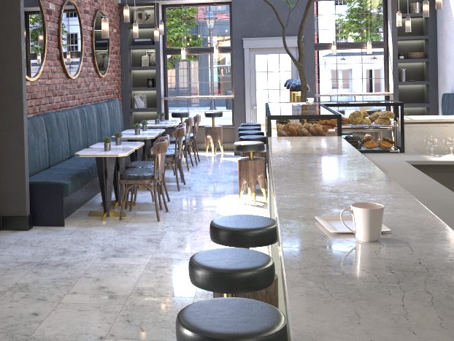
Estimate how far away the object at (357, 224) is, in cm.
190.2
